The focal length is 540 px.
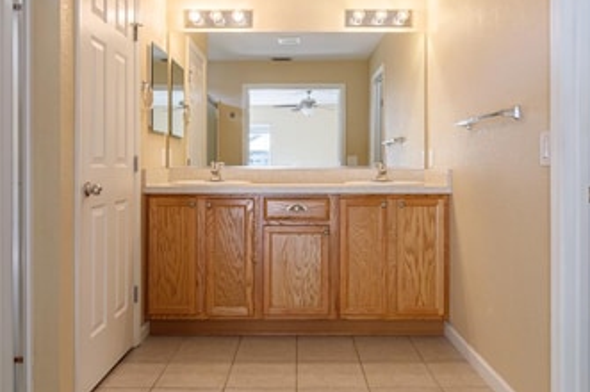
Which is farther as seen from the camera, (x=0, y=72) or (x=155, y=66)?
(x=155, y=66)

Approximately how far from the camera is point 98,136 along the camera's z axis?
227cm

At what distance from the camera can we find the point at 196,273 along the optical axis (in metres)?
3.00

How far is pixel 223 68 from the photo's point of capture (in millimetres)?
3508

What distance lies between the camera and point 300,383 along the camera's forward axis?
2.43 meters

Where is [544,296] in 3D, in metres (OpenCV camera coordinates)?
(0.85, 0.34, 1.84)

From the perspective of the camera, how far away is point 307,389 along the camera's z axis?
2.37 meters

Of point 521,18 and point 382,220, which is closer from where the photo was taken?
point 521,18

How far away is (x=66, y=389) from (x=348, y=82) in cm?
240

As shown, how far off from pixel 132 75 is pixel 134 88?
2.5 inches

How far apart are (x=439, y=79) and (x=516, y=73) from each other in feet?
3.72

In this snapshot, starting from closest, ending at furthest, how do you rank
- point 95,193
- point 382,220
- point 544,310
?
point 544,310 → point 95,193 → point 382,220

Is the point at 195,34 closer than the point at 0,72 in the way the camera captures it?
No

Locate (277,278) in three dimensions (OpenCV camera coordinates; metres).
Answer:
(-0.10, 0.45, 3.01)

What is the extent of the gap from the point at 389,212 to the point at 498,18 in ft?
3.90

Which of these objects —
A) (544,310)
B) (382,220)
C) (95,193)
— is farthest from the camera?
(382,220)

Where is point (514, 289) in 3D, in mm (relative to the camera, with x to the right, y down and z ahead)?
(853, 359, 2110)

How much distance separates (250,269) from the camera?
3004 millimetres

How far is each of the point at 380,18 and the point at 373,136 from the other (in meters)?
0.77

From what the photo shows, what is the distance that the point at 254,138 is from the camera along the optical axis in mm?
3498

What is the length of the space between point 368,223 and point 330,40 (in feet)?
4.20

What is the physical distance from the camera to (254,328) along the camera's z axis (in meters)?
3.14

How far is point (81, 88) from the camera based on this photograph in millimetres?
2062
